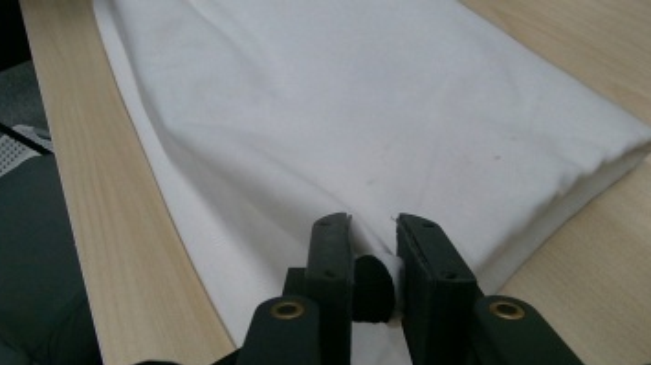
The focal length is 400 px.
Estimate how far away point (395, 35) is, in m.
0.22
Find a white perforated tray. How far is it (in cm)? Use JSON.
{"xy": [8, 153], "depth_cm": 114.9}
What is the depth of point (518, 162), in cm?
16.7
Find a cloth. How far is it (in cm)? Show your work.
Pixel: (371, 109)
Edges: (156, 174), (584, 87)
Span in pixels = √((584 − 156)² + (174 − 87)²) = 437 px
Real span ≈ 20.7 cm
Depth = focal length × real span / span in pixels = 400 × 20.7 / 437 = 18.9 cm
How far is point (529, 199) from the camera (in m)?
0.15
